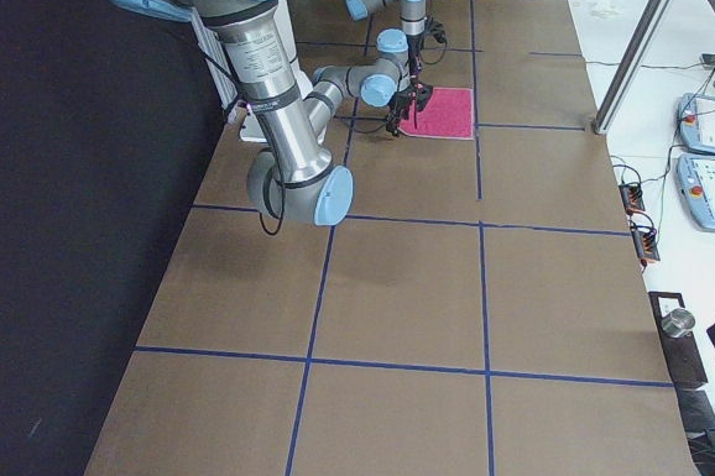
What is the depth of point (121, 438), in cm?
93.0
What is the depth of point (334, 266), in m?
1.163
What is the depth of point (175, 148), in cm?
132.2
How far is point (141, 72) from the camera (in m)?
1.107
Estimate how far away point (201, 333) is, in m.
1.060
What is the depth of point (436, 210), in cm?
126.7
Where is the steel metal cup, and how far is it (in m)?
(679, 323), 1.093 m
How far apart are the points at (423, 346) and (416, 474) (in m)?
0.259
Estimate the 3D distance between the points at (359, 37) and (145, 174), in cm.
96.4
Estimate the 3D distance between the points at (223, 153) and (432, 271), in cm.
74.2
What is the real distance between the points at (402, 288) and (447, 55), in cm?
99.8
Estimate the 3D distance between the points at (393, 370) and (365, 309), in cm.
16.1
